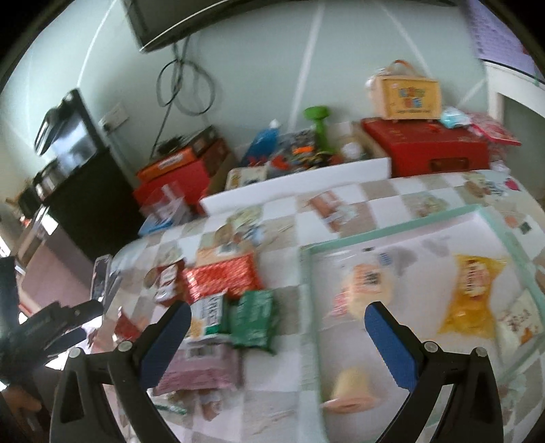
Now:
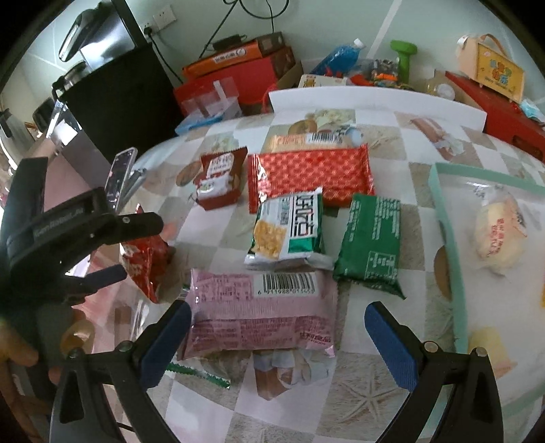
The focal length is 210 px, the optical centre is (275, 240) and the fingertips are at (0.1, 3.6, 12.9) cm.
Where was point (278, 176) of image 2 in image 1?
[201, 283]
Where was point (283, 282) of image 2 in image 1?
[200, 351]
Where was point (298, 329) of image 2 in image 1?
[209, 376]
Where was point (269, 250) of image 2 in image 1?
[195, 334]
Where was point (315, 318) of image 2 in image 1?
[216, 369]
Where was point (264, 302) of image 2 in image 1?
[190, 362]
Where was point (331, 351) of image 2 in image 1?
[235, 389]
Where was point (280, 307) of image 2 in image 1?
[198, 365]
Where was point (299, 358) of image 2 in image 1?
[223, 395]
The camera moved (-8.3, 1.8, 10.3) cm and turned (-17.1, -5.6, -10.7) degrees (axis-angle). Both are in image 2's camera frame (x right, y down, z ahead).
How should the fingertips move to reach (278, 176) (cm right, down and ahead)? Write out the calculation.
In image 1: (201, 283)
Lens distortion: too large to triangulate
Depth: about 19.3 cm
Right of the camera: about 0.3 cm
Down from the camera: about -6.1 cm
Offset = (right, down, depth) - fingertips = (0.3, -6.1, 19.3) - (0.1, 3.6, 12.9) = (0.2, -9.7, 6.4) cm
Between the fingers? no
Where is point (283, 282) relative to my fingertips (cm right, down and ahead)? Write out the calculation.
In image 1: (200, 351)
Lens distortion: too large to triangulate
Depth: about 12.6 cm
Right of the camera = (x - centre x) * depth / focal length = (283 - 275) * 12.6 / 210 = 0.5 cm
Down from the camera = (y - centre y) * depth / focal length = (282 - 240) * 12.6 / 210 = 2.5 cm
Offset = (right, down, depth) - fingertips = (0.5, 2.5, 12.6) - (0.1, 3.6, 12.9) = (0.4, -1.1, -0.3) cm
Between the fingers? maybe
